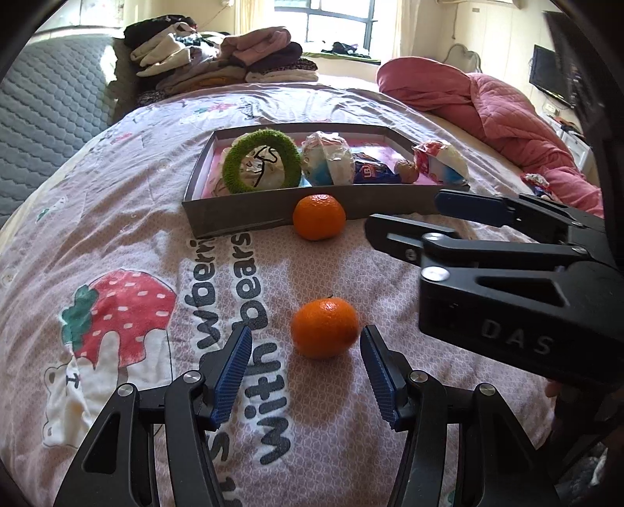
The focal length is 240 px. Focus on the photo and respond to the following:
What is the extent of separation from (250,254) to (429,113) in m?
0.923

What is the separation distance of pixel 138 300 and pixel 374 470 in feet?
0.591

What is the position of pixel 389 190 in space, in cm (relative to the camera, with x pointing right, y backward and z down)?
(7.5, -20.5, -7.1)

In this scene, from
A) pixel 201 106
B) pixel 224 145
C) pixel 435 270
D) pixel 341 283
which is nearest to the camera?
pixel 435 270

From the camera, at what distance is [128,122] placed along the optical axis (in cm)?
49.1

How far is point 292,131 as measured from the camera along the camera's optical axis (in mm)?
348

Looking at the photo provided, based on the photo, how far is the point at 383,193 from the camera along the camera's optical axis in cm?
20.6

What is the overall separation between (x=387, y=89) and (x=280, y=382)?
3.369 feet

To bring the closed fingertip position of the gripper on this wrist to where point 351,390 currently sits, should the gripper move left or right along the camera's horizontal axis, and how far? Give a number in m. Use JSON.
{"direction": "right", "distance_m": 0.024}

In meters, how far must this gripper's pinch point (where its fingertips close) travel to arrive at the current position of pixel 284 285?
0.040

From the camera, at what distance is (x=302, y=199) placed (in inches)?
7.10

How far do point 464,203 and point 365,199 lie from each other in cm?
9.5

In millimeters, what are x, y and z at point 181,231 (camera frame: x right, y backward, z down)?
(-117, -198, -33)

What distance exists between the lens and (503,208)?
4.15 inches

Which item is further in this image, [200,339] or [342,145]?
[342,145]

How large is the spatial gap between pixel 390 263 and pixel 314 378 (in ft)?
0.337

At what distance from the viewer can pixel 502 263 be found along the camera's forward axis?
6.0 cm

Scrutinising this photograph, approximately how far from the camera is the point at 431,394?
64mm

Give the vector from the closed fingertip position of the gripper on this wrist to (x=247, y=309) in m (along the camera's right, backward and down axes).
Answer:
(-0.038, -0.016, -0.009)

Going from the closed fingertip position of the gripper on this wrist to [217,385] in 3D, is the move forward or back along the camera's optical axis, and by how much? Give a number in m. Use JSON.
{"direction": "back", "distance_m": 0.058}

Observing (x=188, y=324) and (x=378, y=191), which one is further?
(x=378, y=191)

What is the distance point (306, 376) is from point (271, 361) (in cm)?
2.1

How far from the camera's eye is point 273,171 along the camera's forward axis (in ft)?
0.698

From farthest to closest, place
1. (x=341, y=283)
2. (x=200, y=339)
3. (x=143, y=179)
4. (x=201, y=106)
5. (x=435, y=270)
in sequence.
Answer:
(x=201, y=106) → (x=143, y=179) → (x=341, y=283) → (x=200, y=339) → (x=435, y=270)

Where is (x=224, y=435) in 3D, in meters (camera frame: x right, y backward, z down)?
(-0.043, -0.095, 0.085)

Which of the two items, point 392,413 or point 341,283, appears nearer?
point 392,413

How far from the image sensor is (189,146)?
0.327m
